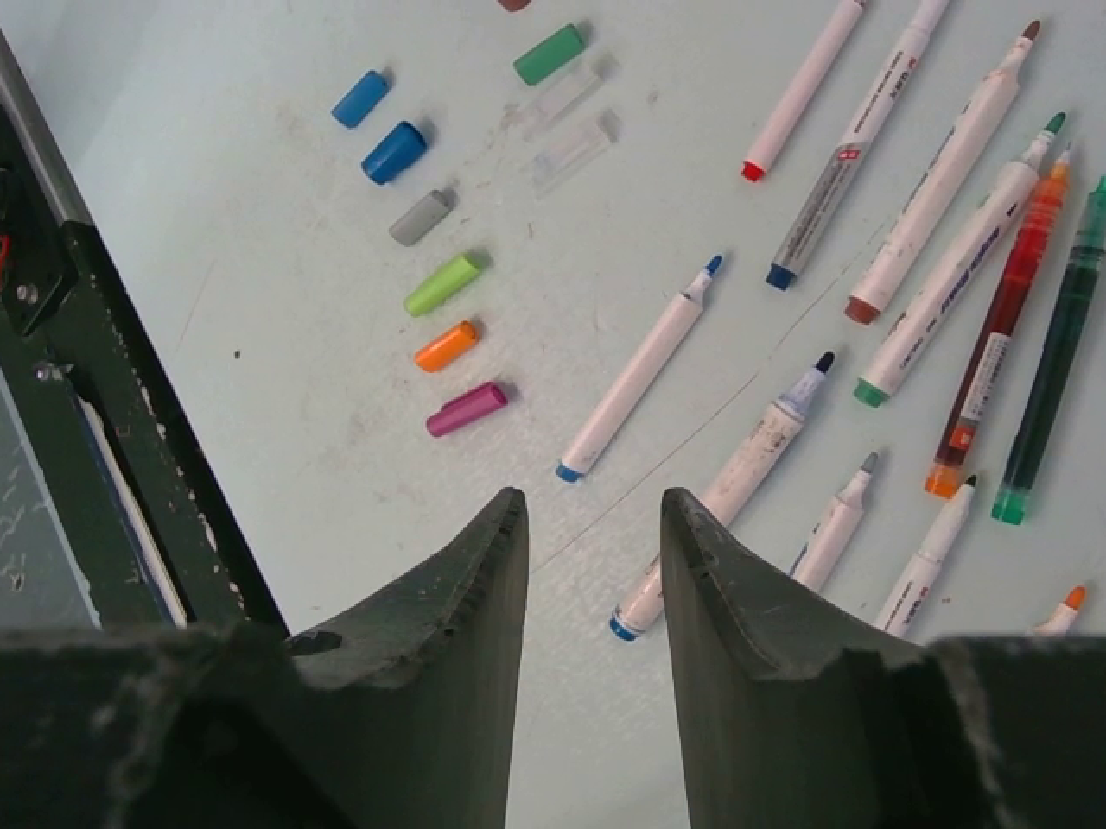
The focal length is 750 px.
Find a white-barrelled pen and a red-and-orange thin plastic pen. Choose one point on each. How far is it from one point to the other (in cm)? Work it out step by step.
White-barrelled pen: pixel (683, 311), depth ≈ 29.5 cm
Red-and-orange thin plastic pen: pixel (994, 344), depth ≈ 24.6 cm
Gap across the image ≈ 9.9 cm
Depth gap = 29.5 - 24.6 = 4.9 cm
Straight-line distance = sqrt(gap across the image^2 + depth gap^2) = sqrt(9.9^2 + 4.9^2) = 11.0 cm
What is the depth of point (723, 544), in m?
0.11
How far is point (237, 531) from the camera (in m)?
0.43
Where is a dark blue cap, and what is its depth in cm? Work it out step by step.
Position in the image: (367, 90)
Edge pixels: (341, 121), (382, 77)
Span in pixels = sqrt((382 - 341)^2 + (121 - 77)^2) = 60 px
True span ≈ 3.1 cm
Distance = focal length * true span / span in pixels = 750 * 3.1 / 60 = 38.8 cm
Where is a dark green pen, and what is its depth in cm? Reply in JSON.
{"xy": [1086, 259], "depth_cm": 23.7}
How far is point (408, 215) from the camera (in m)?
0.35
